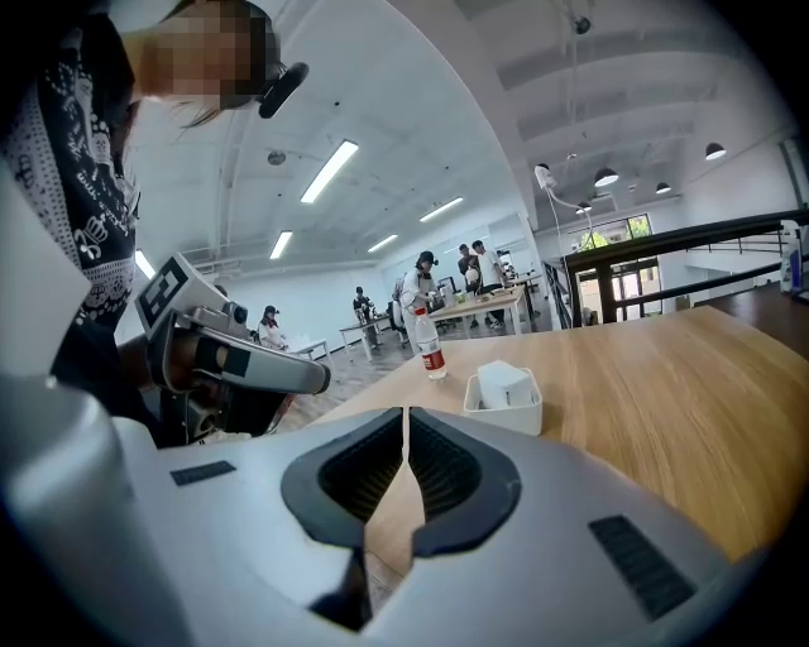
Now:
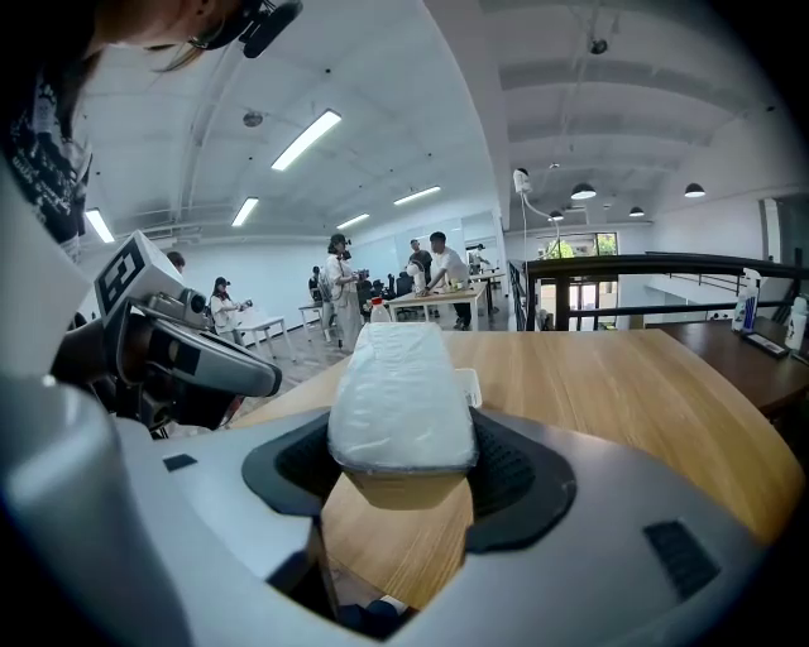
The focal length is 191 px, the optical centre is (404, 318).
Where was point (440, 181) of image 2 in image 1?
[462, 192]
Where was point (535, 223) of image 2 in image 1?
[565, 217]
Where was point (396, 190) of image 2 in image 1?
[420, 207]
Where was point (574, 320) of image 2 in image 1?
[620, 310]
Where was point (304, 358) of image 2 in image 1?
[347, 377]
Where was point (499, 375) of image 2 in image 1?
[553, 375]
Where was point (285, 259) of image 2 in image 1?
[323, 286]
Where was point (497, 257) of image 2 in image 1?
[530, 259]
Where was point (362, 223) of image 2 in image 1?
[391, 243]
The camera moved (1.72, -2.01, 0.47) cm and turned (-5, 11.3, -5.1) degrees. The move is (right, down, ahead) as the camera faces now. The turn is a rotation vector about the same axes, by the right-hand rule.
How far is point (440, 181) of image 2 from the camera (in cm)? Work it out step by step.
In image 1: (462, 192)
Lens distortion: too large to triangulate
Estimated depth ≈ 442.7 cm
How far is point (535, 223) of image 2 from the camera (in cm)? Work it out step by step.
In image 1: (565, 217)
Lens distortion: too large to triangulate
Estimated depth ≈ 473.7 cm
